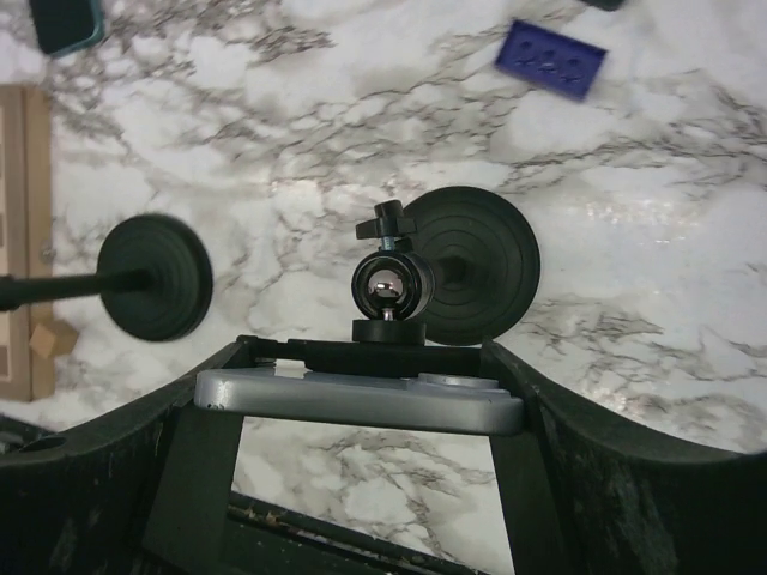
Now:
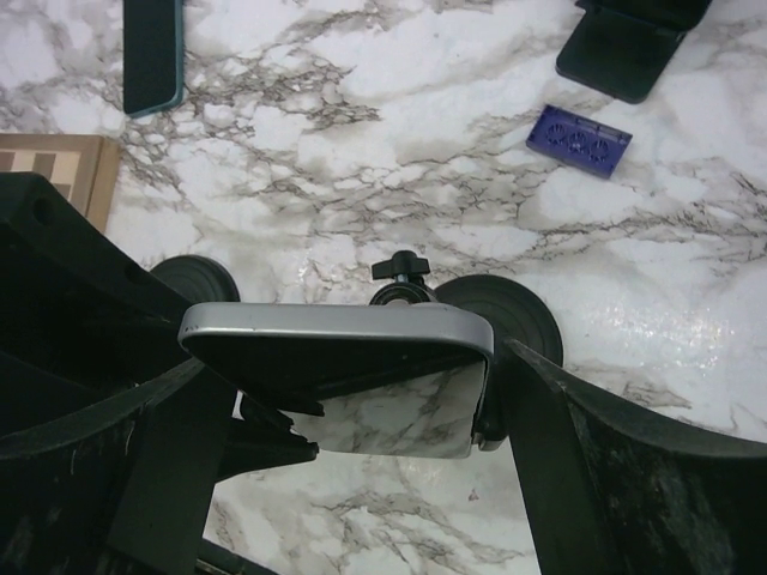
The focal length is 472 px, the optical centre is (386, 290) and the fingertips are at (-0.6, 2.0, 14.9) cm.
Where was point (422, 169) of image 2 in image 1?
[383, 102]
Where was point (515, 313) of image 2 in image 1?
[490, 253]
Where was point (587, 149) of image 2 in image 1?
[560, 68]
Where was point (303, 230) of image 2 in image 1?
[264, 178]
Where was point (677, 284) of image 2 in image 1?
[652, 212]
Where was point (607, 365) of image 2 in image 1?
[582, 299]
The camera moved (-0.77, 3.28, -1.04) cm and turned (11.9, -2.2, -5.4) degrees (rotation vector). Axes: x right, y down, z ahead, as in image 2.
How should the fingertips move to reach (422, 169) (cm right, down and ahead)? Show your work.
Match in image 1: (383, 102)
Lens distortion: small
Without the rotation = (383, 102) rotated by (-11.9, 2.2, 5.4) degrees = (413, 209)
Shift in y = 209 − 169 = 40 px
Pixels from centre = 209 − 290 = -81 px
Depth = (focal length × move down − pixels from centre × move ahead) ÷ shift = (472 × 3.28 − (-81) × (-1.04)) ÷ 40 = (1548.16 − 84.24) ÷ 40 = 1463.92 ÷ 40 = 36.6 cm
Right of the camera = (x − centre x) × depth ÷ focal length = (422 − 386) × 36.6 ÷ 472 = 2.8 cm
Down from the camera = (y − centre y) × depth ÷ focal length = (169 − 290) × 36.6 ÷ 472 = -9.4 cm
From the fingertips = (right, down, depth) − fingertips = (2.8, -9.4, 36.6) − (-0.6, 2.0, 14.9) = (3.4, -11.4, 21.7) cm
If I closed now, would that point be between the fingertips? no
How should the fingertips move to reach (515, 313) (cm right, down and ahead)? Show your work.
Match in image 1: (490, 253)
Lens distortion: small
Without the rotation = (490, 253) rotated by (-11.9, 2.2, 5.4) degrees = (508, 362)
Shift in y = 362 − 313 = 49 px
Pixels from centre = 362 − 290 = 72 px
Depth = (focal length × move down − pixels from centre × move ahead) ÷ shift = (472 × 3.28 − 72 × (-1.04)) ÷ 49 = (1548.16 − (-74.88)) ÷ 49 = 1623.04 ÷ 49 = 33.1 cm
Right of the camera = (x − centre x) × depth ÷ focal length = (515 − 386) × 33.1 ÷ 472 = 9.0 cm
Down from the camera = (y − centre y) × depth ÷ focal length = (313 − 290) × 33.1 ÷ 472 = 1.6 cm
From the fingertips = (right, down, depth) − fingertips = (9.0, 1.6, 33.1) − (-0.6, 2.0, 14.9) = (9.6, -0.4, 18.2) cm
If I closed now, would that point be between the fingertips? no
